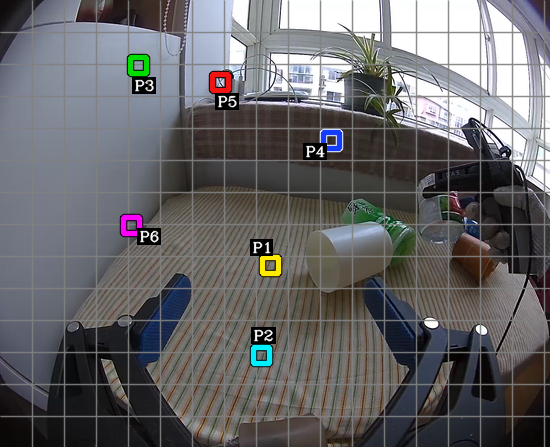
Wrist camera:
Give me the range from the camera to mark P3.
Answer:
9.4 in.
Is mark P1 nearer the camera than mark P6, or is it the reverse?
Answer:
Mark P1.
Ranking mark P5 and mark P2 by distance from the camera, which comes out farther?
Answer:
Mark P5.
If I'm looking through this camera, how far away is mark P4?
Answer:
16.3 in.
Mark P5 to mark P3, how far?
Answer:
12.3 in.
